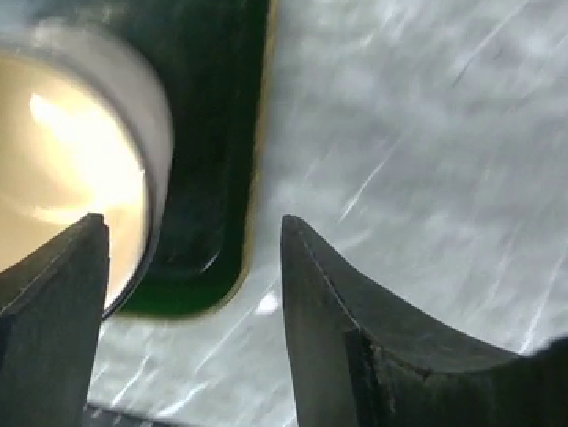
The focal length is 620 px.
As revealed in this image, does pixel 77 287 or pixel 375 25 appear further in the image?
pixel 375 25

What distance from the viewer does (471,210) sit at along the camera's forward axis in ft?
0.878

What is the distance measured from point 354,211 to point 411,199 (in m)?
0.024

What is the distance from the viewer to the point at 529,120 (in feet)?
0.837

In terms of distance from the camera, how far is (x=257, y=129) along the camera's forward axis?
0.224 metres

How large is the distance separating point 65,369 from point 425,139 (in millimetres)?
185

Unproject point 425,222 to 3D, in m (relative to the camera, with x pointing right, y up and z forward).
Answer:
(0.059, -0.003, 0.268)

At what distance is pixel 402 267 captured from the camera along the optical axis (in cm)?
27.5

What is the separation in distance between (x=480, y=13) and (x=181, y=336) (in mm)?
183

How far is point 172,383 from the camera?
0.288 meters

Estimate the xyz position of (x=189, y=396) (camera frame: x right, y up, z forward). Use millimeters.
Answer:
(-44, -84, 291)

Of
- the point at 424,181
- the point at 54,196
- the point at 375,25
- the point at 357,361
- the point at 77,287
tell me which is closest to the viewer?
the point at 357,361

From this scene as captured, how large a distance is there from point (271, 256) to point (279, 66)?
0.081m

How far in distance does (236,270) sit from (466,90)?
114mm

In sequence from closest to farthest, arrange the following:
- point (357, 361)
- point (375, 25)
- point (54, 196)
point (357, 361) → point (54, 196) → point (375, 25)

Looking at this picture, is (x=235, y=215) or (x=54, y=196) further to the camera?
(x=235, y=215)

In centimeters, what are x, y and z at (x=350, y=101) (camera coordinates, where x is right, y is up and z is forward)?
(2.6, 4.4, 24.6)

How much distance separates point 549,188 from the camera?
0.267 metres

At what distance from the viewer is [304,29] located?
9.19 inches

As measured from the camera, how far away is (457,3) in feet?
0.771

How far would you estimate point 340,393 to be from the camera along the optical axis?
7.7 cm

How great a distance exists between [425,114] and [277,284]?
0.094 metres

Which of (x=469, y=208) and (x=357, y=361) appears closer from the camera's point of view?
(x=357, y=361)
